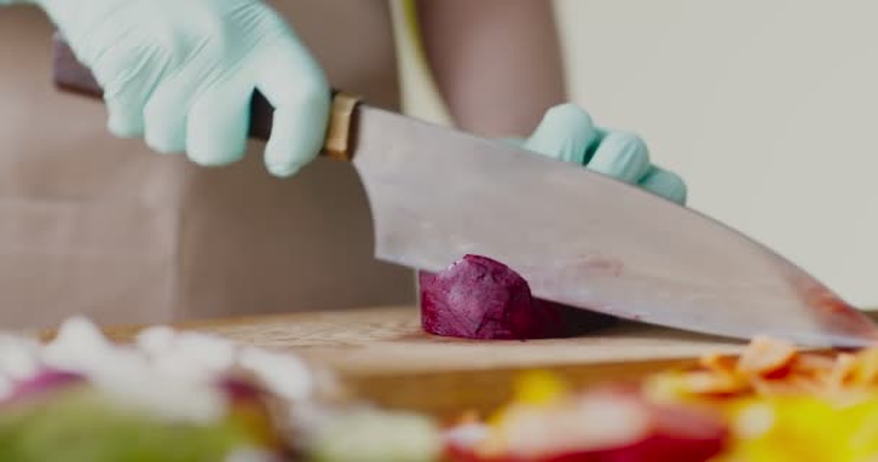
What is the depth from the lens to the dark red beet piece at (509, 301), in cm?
68.9
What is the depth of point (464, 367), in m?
0.628
